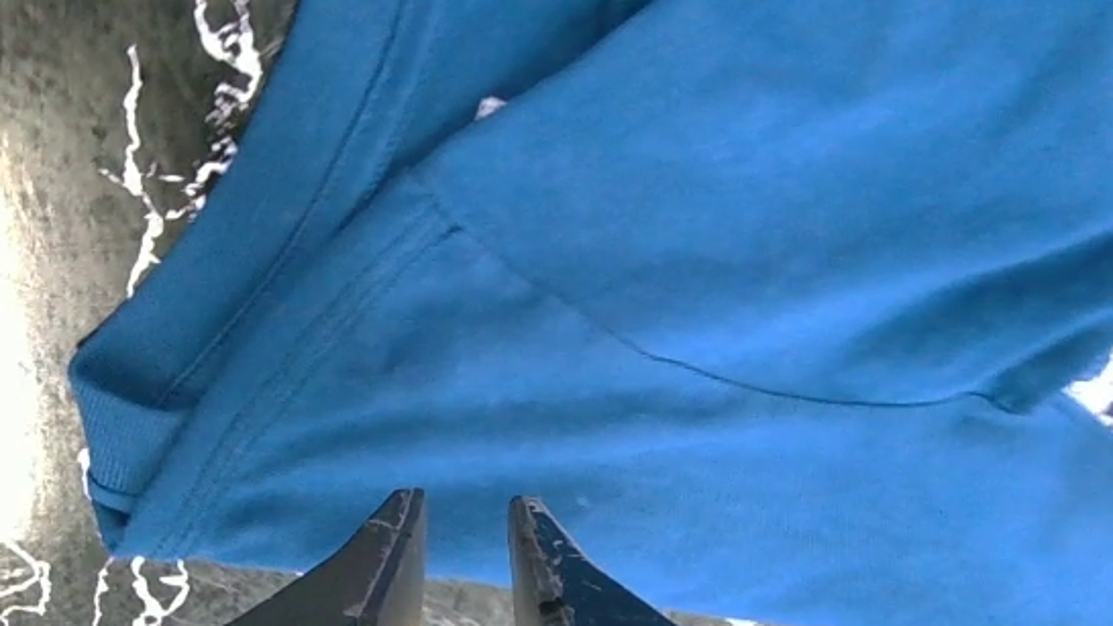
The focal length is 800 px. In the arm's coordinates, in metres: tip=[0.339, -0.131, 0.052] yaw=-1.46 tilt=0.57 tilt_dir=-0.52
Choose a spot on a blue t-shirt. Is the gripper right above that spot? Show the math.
Blue t-shirt: at (755, 292)
Going straight down, the gripper lands at: (408, 433)
Gap right in the picture ≈ 0.085 m
Gap up in the picture ≈ 0.028 m
Picture right, in the arm's axes = (cos(yaw), sin(yaw)) = (cos(-1.46), sin(-1.46)) = (0.111, -0.994)
Picture up, in the arm's axes = (-sin(yaw), cos(yaw)) = (0.994, 0.111)
Move = gap right × picture right + gap up × picture up = 0.085 × (0.111, -0.994) + 0.028 × (0.994, 0.111) = (0.037, -0.081) m
New position = tip + move = (0.339, -0.131) + (0.037, -0.081) = (0.376, -0.212) m
Distance to move = √(0.037² + (-0.081)²) = 0.089 m
Lined up (within 0.02 m)? 0.089 ≥ 0.02, so no
